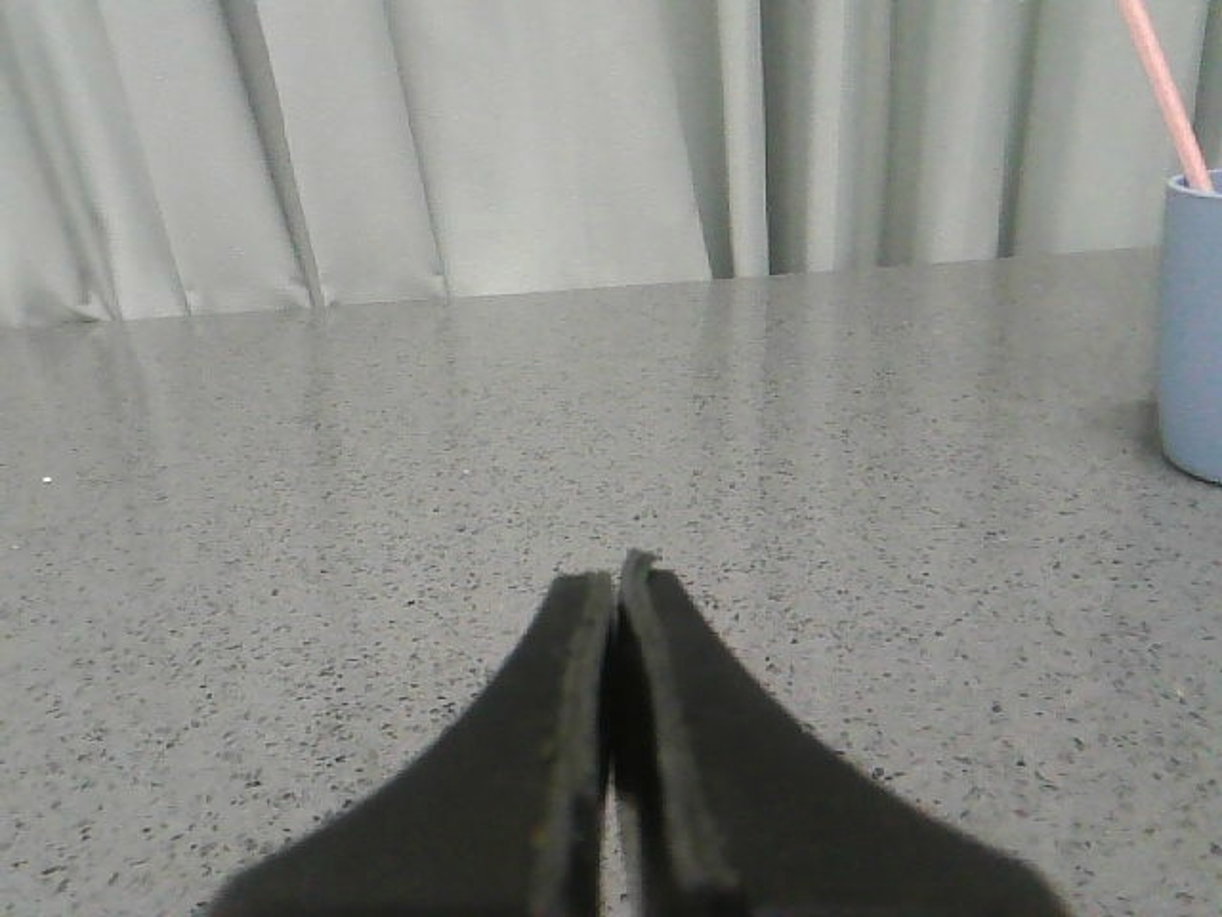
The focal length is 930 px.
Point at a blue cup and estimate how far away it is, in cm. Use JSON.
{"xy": [1190, 285], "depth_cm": 32.8}
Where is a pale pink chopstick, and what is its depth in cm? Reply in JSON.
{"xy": [1152, 56], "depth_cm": 34.5}
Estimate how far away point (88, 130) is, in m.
0.631
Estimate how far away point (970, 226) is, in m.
0.700
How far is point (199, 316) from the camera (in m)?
0.674
